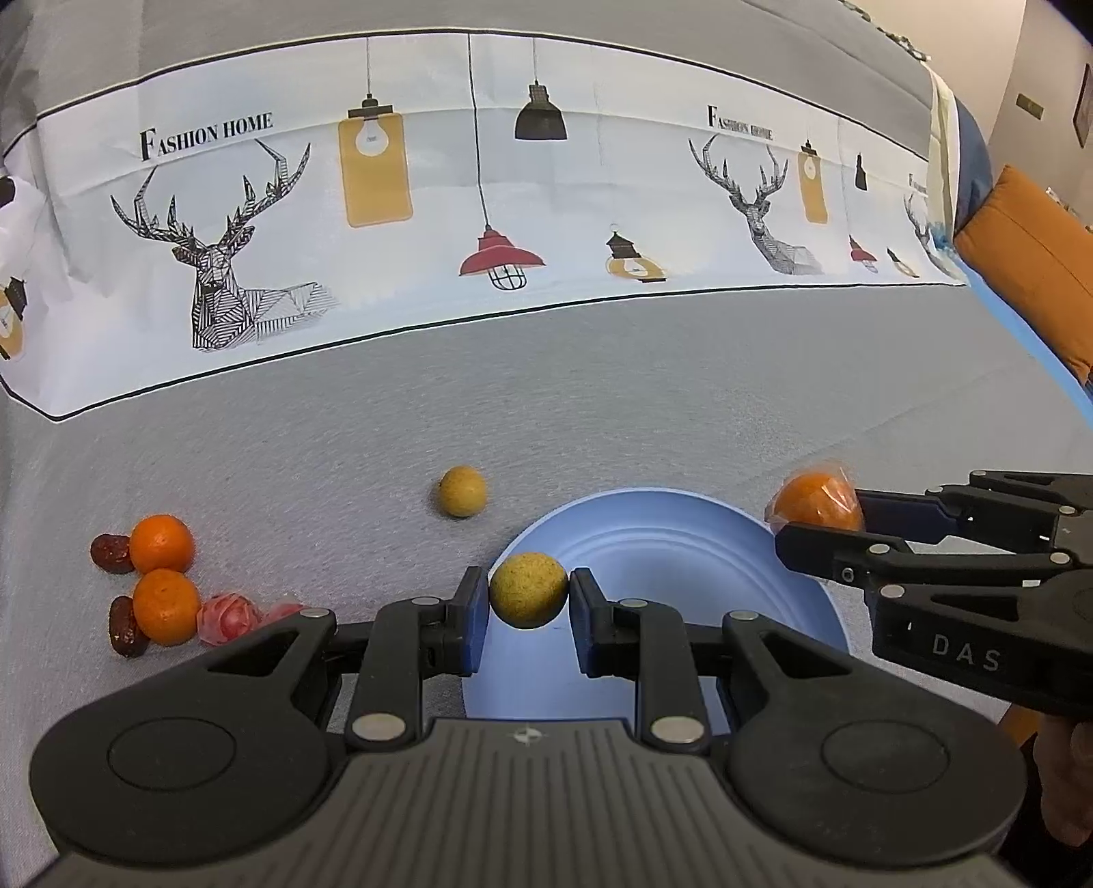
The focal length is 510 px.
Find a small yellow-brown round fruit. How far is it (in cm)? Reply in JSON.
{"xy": [527, 588], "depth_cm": 14.3}
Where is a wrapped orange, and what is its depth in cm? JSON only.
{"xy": [817, 502], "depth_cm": 17.3}
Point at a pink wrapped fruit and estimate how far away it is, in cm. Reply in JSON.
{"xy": [228, 616], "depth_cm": 19.3}
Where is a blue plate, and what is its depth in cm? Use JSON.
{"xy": [684, 547], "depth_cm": 27.3}
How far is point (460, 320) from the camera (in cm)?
39.5
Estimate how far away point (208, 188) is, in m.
0.340
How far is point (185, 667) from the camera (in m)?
0.063
